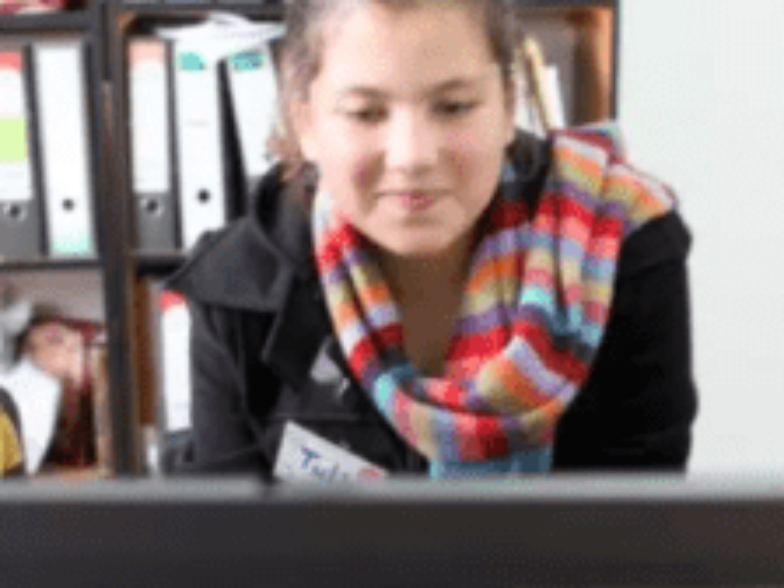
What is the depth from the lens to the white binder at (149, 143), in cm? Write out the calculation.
Edges: (145, 34), (157, 254)
True size parallel to the image plane ≈ 36.6 cm
Size in the image = √((157 − 145)² + (254 − 34)²) = 220 px
Focal length ≈ 1350 px
Distance = focal length × true size / size in the image = 1350 × 36.6 / 220 = 224.6 cm
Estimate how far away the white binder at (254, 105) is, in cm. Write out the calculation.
Edges: (240, 51), (258, 181)
True size parallel to the image plane ≈ 21.5 cm
Size in the image = √((258 − 240)² + (181 − 51)²) = 131 px
Distance = focal length × true size / size in the image = 1350 × 21.5 / 131 = 221.6 cm
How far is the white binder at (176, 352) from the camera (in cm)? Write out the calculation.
Edges: (172, 291), (175, 432)
True size parallel to the image plane ≈ 24.2 cm
Size in the image = √((175 − 172)² + (432 − 291)²) = 141 px
Distance = focal length × true size / size in the image = 1350 × 24.2 / 141 = 231.7 cm
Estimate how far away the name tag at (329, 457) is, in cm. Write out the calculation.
Edges: (283, 426), (386, 478)
True size parallel to the image plane ≈ 12.3 cm
Size in the image = √((386 − 283)² + (478 − 426)²) = 115 px
Distance = focal length × true size / size in the image = 1350 × 12.3 / 115 = 144.4 cm
